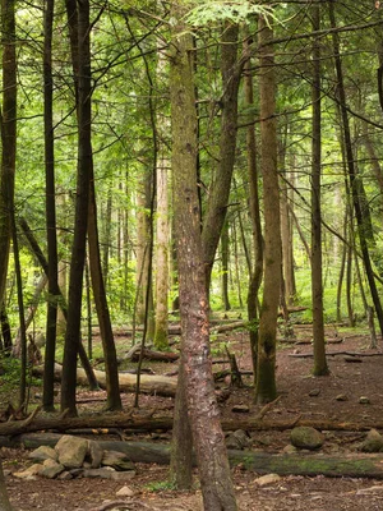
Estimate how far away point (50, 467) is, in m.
7.887
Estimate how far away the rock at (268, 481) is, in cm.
759.8
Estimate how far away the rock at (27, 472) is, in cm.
784.0
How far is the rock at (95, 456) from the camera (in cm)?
827.7
